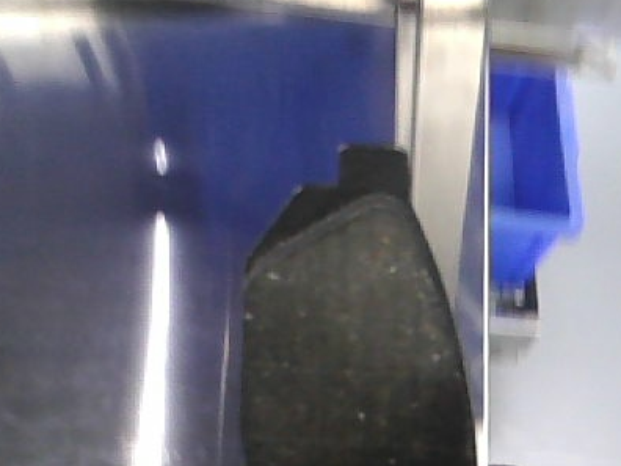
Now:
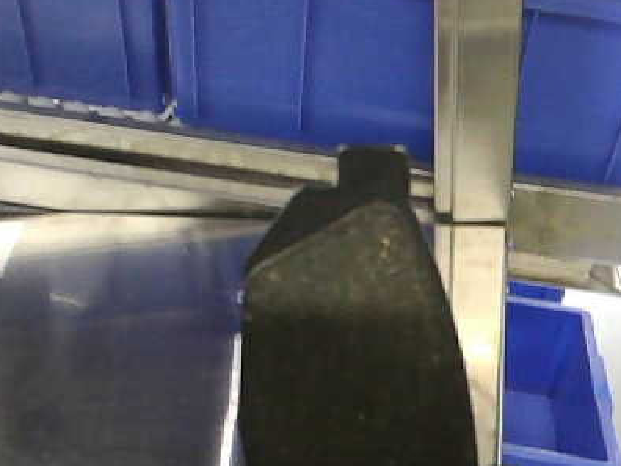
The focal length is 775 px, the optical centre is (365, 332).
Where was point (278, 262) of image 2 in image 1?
moved
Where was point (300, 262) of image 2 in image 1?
moved
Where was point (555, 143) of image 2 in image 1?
out of view
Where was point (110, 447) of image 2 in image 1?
[47, 401]
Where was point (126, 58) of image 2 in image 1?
out of view
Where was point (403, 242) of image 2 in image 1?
moved
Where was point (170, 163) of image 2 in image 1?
out of view
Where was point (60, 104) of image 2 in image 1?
out of view
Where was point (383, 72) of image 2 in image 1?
out of view
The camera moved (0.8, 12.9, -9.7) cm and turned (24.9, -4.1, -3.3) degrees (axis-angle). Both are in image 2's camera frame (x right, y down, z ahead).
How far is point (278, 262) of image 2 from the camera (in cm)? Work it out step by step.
Same point in image 1: it moved, so can't triangulate
Depth ≈ 14.4 cm
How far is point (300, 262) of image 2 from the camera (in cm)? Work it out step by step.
Same point in image 1: it moved, so can't triangulate
Depth ≈ 14.5 cm
